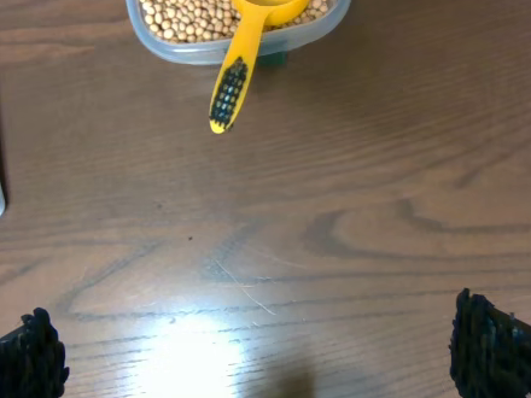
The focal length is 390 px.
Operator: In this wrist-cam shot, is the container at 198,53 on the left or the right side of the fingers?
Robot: I'm going with left.
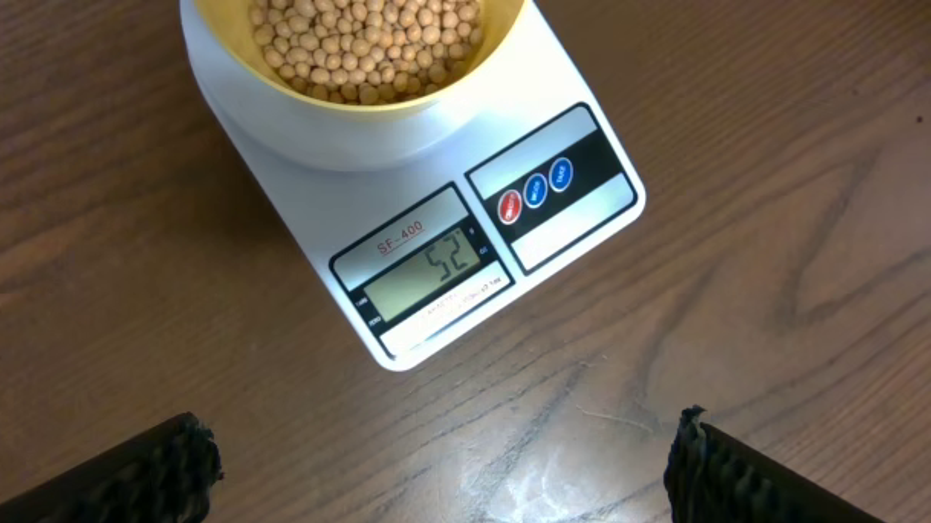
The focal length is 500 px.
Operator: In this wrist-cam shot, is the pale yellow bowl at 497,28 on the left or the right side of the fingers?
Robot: I'm going with right.
